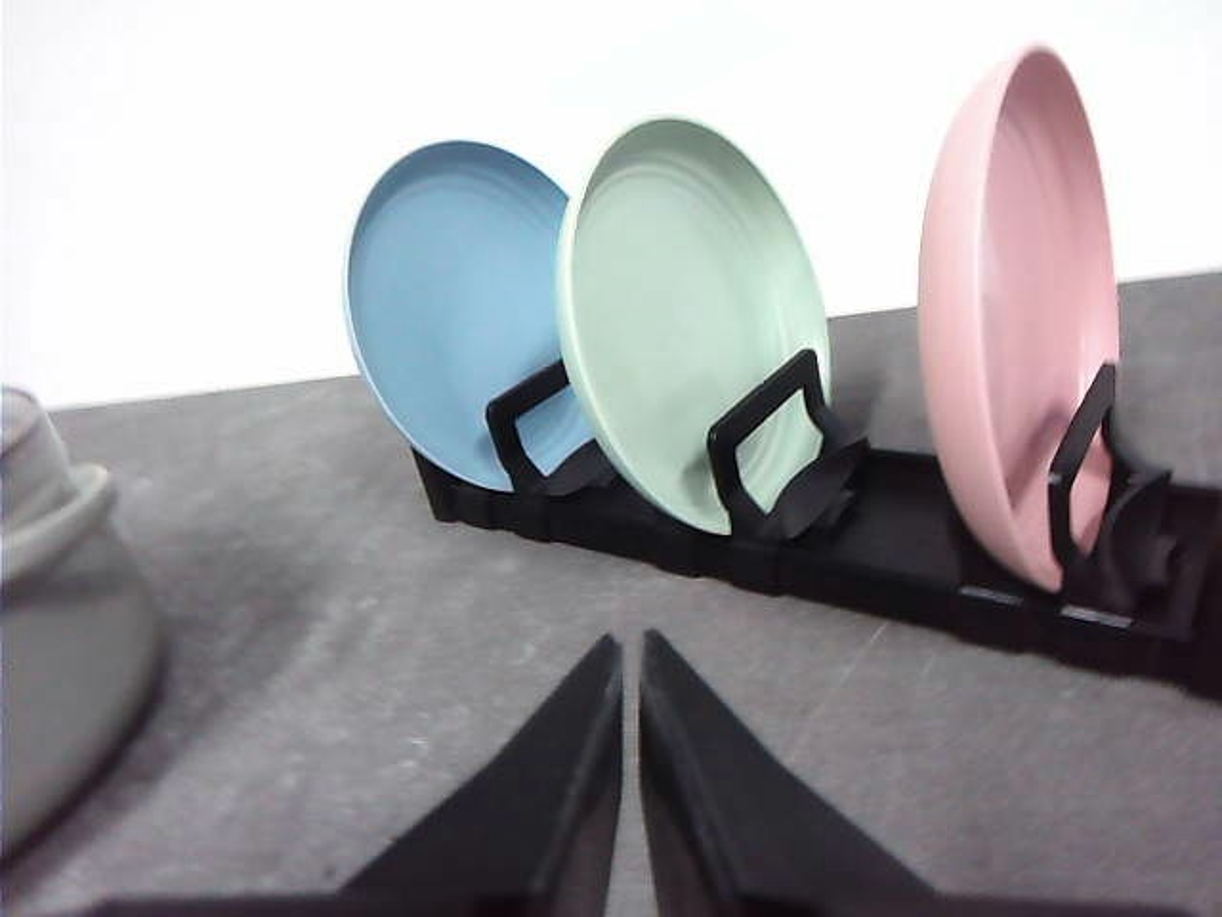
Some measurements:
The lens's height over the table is 9.3 inches.
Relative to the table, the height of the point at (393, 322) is 5.0 inches.
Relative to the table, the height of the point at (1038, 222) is 5.3 inches.
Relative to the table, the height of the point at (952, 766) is 0.0 inches.
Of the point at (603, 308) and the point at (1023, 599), the point at (603, 308) is higher.
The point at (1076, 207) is 5.2 inches above the table.
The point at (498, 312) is 4.1 inches above the table.
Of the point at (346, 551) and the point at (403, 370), the point at (403, 370) is higher.
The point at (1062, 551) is 1.7 inches above the table.
